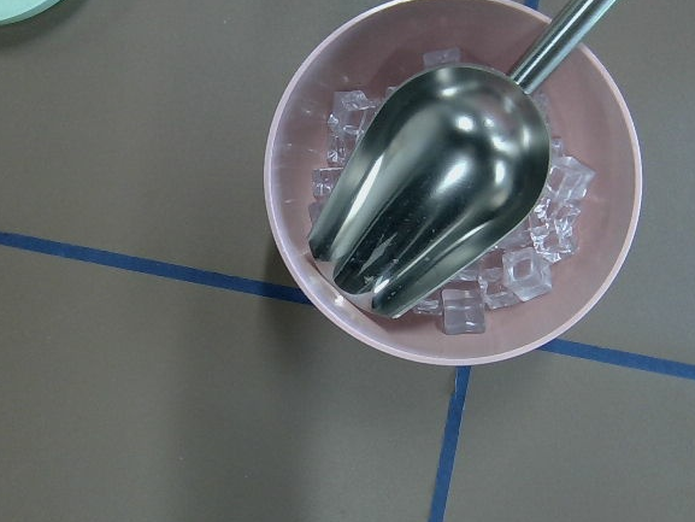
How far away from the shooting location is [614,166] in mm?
320

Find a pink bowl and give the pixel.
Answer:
(317,83)

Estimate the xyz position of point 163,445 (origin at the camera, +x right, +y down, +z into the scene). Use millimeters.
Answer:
(-127, 127, 383)

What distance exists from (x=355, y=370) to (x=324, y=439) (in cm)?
5.2

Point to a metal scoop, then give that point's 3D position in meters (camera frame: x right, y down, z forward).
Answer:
(436,192), at (0.049, -0.038, 0.310)

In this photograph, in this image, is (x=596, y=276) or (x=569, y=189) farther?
(x=569, y=189)

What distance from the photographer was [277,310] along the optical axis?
15.25 inches

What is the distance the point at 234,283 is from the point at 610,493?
29.4 cm

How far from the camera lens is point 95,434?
1.257 feet

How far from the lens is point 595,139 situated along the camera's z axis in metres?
0.328

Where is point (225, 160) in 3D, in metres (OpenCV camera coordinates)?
(-0.086, -0.071, 0.393)

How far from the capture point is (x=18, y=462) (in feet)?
1.253

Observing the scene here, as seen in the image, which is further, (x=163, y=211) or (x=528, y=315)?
(x=163, y=211)

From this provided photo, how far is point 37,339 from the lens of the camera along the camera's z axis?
387 millimetres

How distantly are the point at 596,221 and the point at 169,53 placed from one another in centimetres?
30.9

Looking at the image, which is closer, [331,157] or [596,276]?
[596,276]

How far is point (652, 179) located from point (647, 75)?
2.91 inches

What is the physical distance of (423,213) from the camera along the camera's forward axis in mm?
313

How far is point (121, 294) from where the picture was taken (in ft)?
1.274
